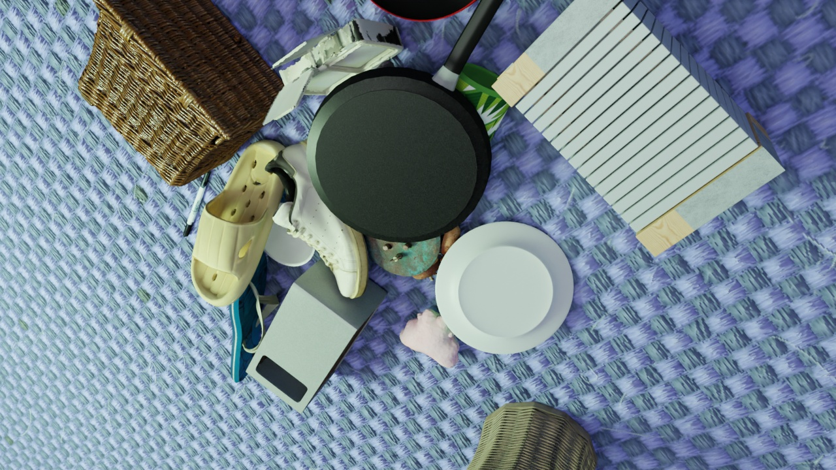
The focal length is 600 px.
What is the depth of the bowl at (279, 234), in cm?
94.6
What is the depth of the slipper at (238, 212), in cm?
87.8
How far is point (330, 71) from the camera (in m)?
0.697
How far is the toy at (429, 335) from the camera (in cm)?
92.2
